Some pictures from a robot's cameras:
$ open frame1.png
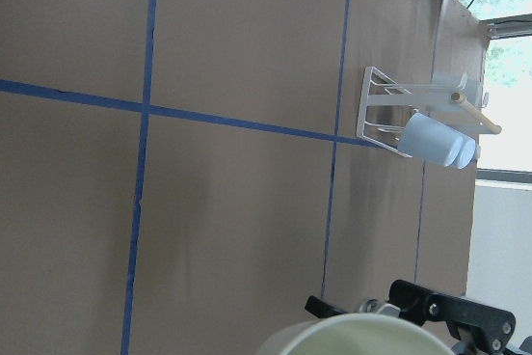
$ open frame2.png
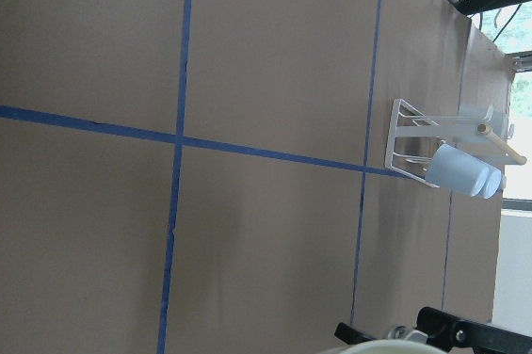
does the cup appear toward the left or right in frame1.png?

Right

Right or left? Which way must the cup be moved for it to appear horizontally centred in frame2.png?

Left

